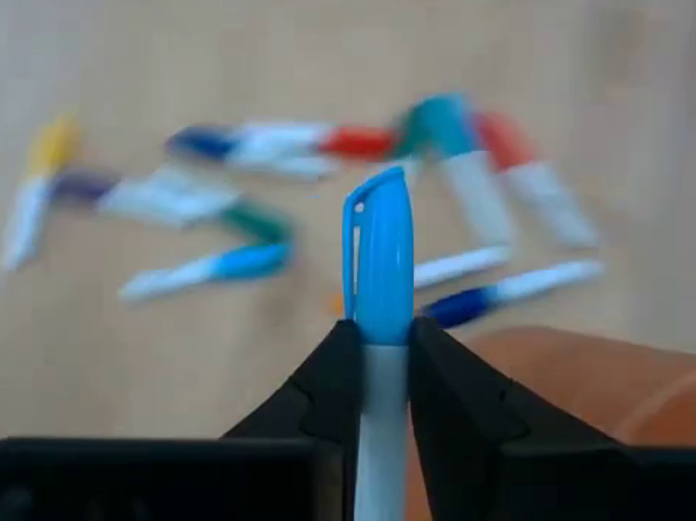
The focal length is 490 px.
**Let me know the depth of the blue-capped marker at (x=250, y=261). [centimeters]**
It's roughly 25.7 cm from the lens.

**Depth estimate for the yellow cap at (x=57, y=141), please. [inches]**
That's 11.5 in.

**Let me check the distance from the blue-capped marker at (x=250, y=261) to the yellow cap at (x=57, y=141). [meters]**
About 0.147 m apart.

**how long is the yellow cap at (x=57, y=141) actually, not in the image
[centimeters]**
Roughly 3.9 cm.

